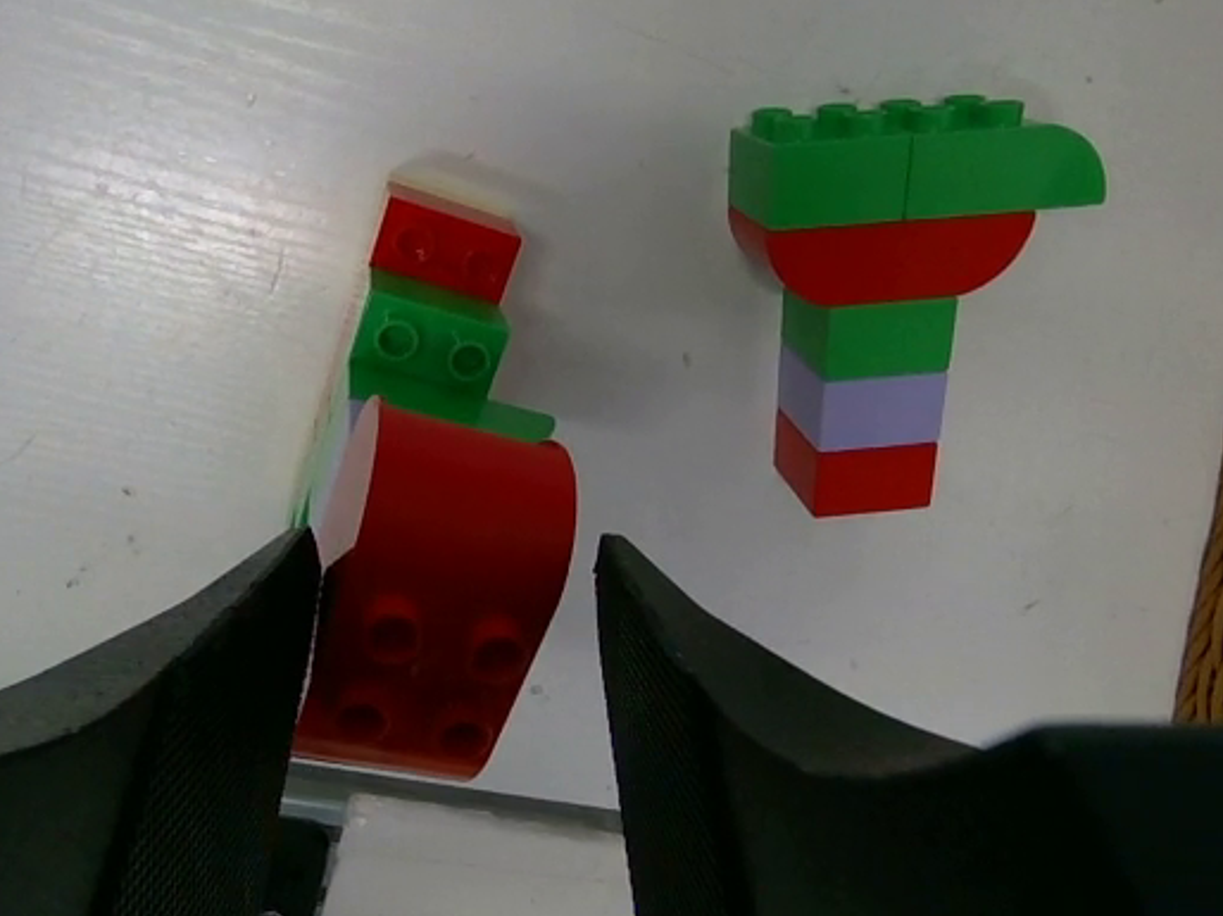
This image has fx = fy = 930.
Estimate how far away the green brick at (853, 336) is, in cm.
22.0
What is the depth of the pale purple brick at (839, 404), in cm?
23.1
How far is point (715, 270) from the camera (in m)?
0.246
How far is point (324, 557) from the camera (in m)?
0.156
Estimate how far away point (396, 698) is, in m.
0.146
